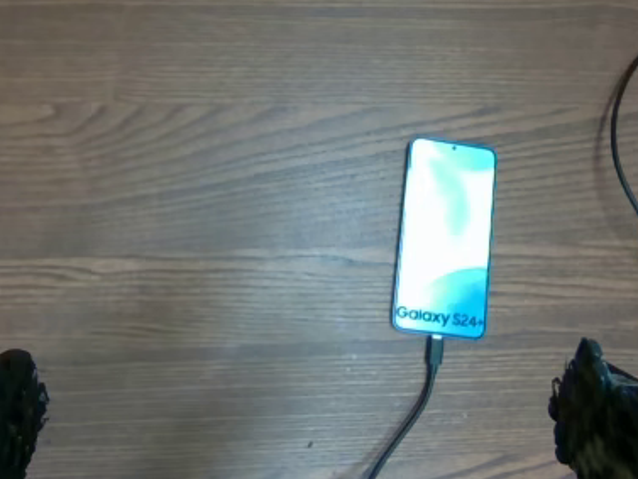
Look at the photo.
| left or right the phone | right |
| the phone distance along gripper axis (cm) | 31.2 |
